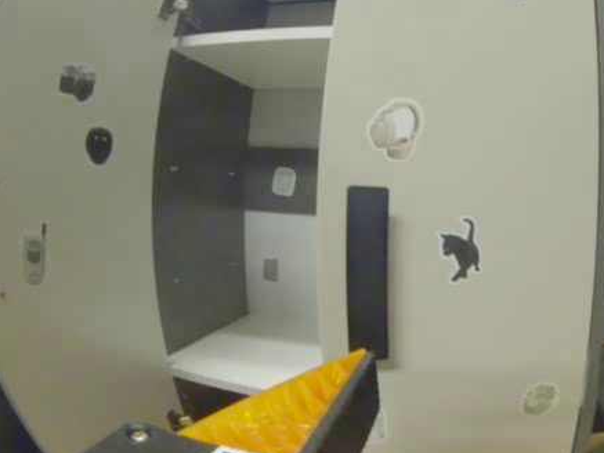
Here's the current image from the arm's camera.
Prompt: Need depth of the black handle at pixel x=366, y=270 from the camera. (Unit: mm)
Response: 379 millimeters.

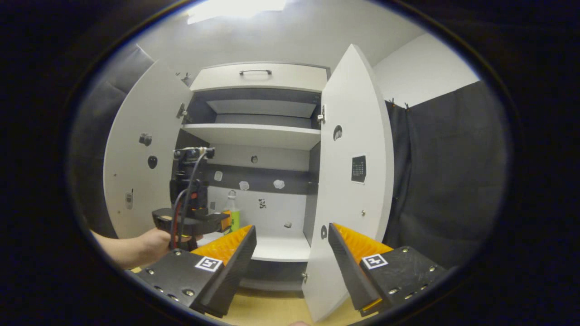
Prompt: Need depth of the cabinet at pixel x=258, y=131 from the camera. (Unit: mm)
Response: 436 millimeters.

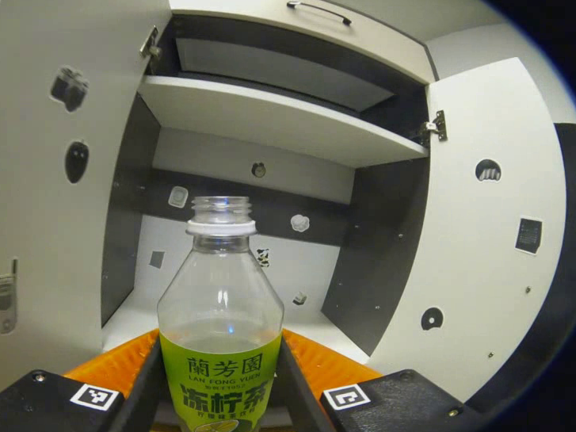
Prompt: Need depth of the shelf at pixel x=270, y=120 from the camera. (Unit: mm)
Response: 406 millimeters.

